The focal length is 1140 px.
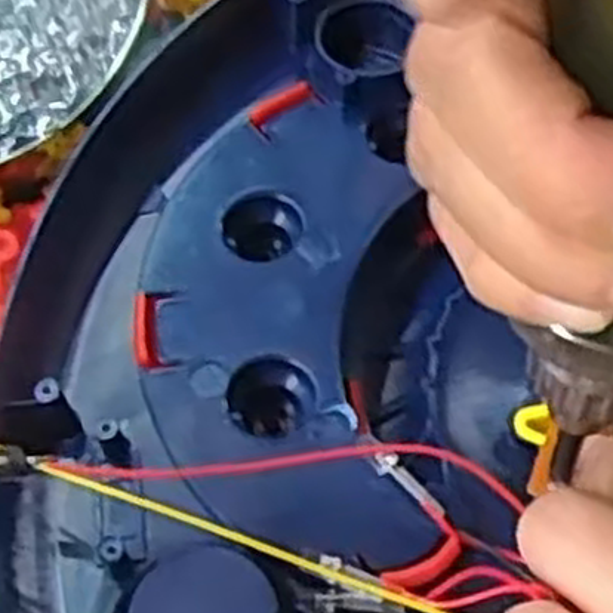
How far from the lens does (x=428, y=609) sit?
24.6 cm

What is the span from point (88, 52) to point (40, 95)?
0.024 metres

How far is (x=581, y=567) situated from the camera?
0.214m

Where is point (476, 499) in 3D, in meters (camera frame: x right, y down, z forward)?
(0.038, 0.043, 0.264)

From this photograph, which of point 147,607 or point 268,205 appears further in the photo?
point 268,205

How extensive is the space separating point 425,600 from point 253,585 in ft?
0.118

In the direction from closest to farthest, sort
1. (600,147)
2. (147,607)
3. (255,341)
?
1. (600,147)
2. (147,607)
3. (255,341)

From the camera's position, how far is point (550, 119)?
0.157 m

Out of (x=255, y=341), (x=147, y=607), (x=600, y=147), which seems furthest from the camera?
(x=255, y=341)

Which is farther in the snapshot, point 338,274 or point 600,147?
point 338,274

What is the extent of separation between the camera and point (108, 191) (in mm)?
311

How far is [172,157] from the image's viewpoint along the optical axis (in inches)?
12.63

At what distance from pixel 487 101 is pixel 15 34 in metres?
0.205

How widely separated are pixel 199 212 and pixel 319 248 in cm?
3.4

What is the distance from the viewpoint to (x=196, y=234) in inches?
11.94

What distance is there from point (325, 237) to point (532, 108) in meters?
0.146

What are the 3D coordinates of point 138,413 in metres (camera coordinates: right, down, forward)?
(-0.042, 0.026, 0.283)

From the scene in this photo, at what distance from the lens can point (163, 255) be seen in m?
0.299

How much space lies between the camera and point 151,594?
0.802ft

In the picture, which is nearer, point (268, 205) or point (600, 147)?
point (600, 147)

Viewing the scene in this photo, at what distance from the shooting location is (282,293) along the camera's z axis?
29.2 centimetres

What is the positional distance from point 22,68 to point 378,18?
0.106m

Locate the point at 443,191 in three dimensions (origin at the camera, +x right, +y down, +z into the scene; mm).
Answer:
(22, -18, 182)
